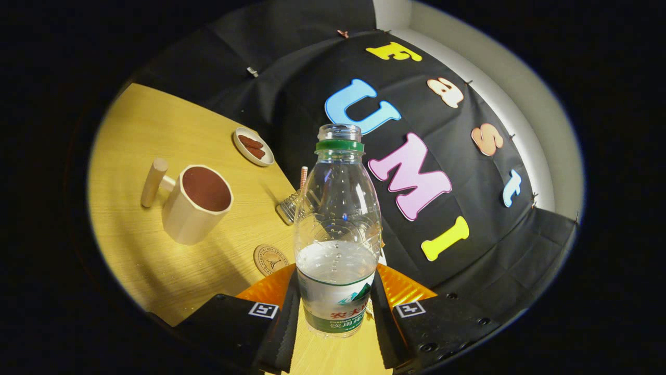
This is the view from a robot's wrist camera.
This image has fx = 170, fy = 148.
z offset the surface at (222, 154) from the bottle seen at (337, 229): 12.4 in.
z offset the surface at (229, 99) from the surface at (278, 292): 24.3 in.
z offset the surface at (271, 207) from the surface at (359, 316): 14.3 in.
